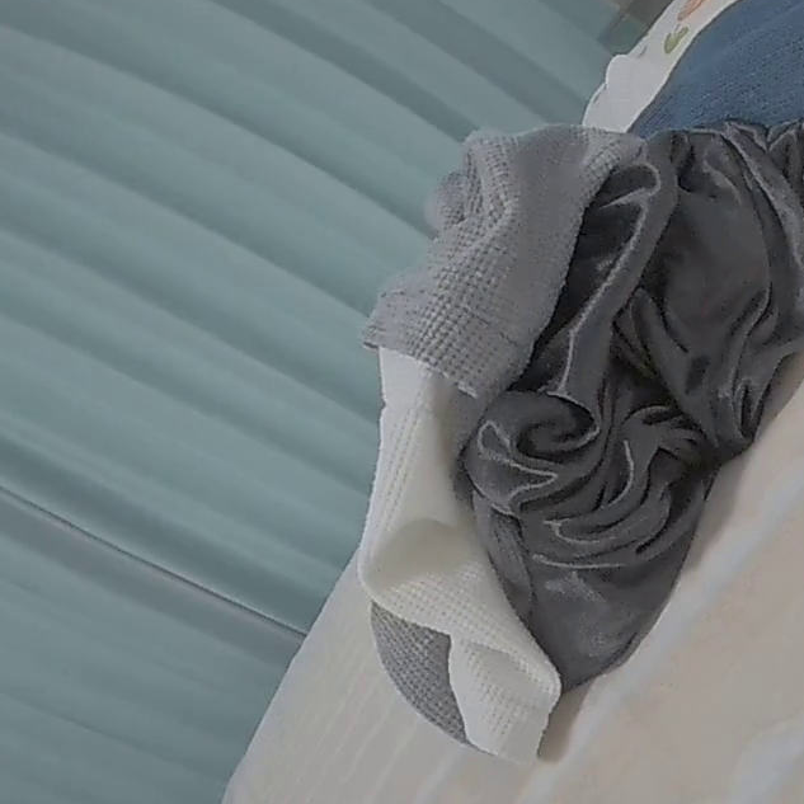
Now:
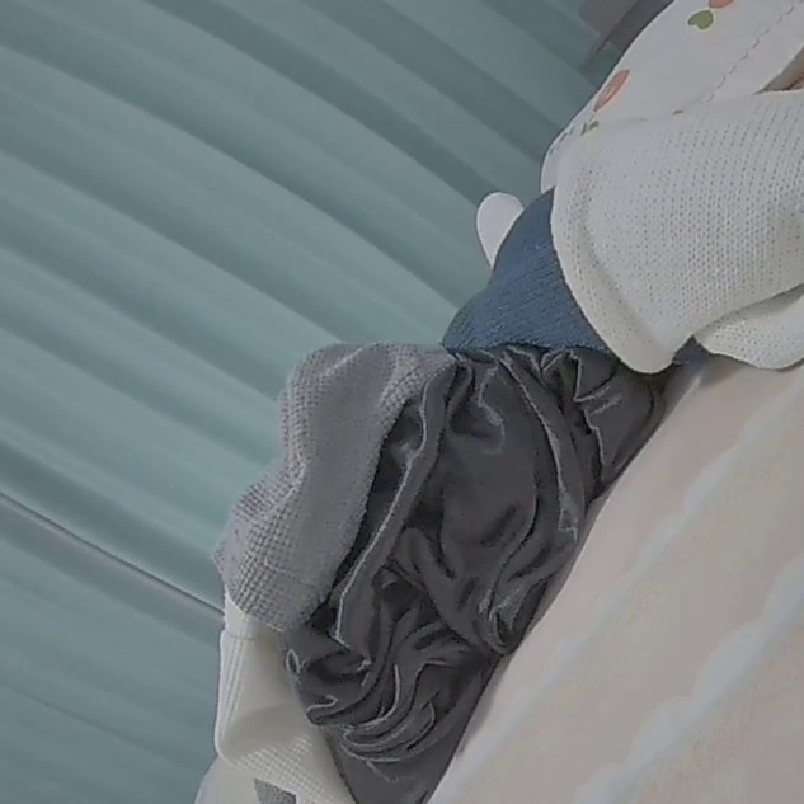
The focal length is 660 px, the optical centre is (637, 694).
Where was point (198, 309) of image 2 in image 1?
[218, 290]
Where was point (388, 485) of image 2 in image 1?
[607, 238]
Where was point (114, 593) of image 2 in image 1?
[132, 594]
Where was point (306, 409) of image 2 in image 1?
[505, 155]
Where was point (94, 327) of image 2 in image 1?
[108, 312]
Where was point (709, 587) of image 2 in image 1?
out of view
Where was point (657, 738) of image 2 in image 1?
out of view
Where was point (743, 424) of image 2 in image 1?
out of view
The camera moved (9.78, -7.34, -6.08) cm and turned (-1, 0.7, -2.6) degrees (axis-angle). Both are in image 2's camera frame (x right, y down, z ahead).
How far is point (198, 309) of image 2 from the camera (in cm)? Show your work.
In image 1: (218, 290)
Lens distortion: too large to triangulate
Estimated depth ~ 114.1 cm
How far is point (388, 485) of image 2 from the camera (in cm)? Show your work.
In image 1: (607, 238)
Lens distortion: too large to triangulate
Estimated depth ~ 26.6 cm
